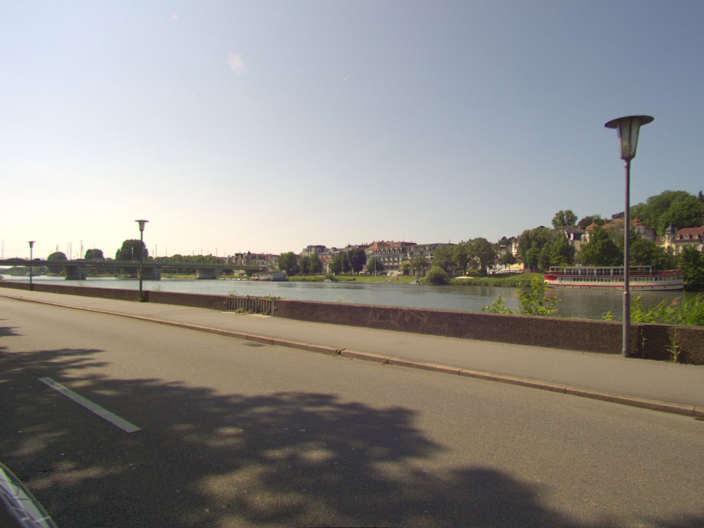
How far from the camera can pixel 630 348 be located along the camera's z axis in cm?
779

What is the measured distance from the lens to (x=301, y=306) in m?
13.8

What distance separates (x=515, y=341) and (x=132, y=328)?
1031 centimetres

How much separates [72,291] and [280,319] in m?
21.9

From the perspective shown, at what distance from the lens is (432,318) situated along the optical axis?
10.6m

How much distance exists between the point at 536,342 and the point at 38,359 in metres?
9.24

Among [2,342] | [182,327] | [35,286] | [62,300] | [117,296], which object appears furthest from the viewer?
[35,286]

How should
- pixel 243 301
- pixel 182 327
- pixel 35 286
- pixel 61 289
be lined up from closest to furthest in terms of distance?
pixel 182 327, pixel 243 301, pixel 61 289, pixel 35 286

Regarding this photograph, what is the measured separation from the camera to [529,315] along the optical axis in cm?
904

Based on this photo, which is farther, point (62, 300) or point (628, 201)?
point (62, 300)

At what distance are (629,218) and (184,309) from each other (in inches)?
632

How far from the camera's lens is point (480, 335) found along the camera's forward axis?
977cm

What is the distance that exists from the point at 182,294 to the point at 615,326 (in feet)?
55.7

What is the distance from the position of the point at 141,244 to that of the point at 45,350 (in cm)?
1419

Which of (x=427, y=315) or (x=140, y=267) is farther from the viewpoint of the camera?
(x=140, y=267)

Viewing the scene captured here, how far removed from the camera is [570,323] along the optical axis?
8.53 metres

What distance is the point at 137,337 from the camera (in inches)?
423

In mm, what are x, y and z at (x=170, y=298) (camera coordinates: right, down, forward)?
(-8155, 1537, 19752)

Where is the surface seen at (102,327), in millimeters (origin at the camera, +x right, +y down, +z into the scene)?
(-7345, 1817, 12995)

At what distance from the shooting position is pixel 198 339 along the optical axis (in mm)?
10831

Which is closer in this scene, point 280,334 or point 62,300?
point 280,334

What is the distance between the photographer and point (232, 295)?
1785cm

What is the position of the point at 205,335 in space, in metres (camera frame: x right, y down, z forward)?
(-3.83, 1.81, 11.49)
